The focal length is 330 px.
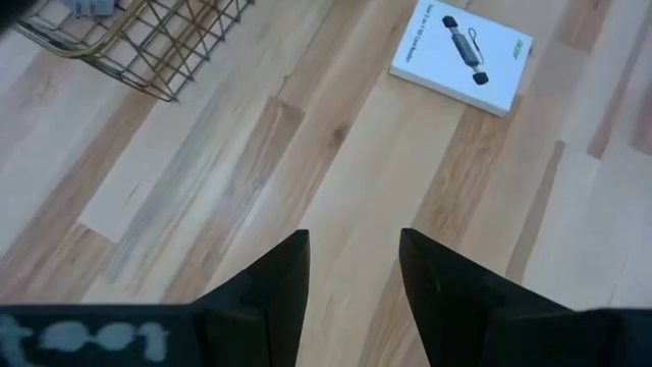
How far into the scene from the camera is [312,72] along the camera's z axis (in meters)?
0.32

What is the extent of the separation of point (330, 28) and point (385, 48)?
0.193ft

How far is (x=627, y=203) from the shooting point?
0.30 m

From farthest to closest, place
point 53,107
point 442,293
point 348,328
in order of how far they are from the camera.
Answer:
point 53,107
point 348,328
point 442,293

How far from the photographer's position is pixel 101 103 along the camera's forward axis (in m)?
0.31

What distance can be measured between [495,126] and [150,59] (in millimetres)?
339

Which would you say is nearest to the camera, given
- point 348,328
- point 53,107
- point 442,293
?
point 442,293

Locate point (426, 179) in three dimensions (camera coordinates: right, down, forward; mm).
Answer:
(89, -6, 300)

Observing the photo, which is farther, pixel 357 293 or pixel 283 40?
pixel 283 40

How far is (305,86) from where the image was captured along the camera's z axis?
0.32 meters

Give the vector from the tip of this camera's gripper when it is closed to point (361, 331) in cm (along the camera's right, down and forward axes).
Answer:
(1.7, 10.2, 16.4)

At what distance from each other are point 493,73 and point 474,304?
30.2 cm

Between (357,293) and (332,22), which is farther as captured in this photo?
(332,22)

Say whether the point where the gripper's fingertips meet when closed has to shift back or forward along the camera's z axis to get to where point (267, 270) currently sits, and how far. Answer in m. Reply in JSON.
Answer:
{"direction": "back", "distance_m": 0.035}

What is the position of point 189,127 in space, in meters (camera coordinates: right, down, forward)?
(-0.129, -0.055, 0.306)

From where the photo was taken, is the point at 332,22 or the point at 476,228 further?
the point at 332,22

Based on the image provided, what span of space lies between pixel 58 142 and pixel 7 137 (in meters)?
0.05

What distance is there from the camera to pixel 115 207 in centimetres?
29.0

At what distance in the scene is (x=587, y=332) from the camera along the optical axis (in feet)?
0.13

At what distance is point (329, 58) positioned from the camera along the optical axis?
0.32m

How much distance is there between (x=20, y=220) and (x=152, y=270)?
12.6cm

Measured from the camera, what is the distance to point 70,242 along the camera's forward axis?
0.929 feet

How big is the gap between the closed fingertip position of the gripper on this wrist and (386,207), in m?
0.19

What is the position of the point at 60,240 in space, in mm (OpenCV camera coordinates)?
(-233, 46, 283)

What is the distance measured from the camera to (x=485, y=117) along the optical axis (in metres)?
0.31

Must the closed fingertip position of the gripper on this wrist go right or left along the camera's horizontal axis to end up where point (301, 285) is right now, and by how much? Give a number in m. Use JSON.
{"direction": "left", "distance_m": 0.017}

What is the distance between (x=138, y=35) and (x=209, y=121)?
4.71 inches
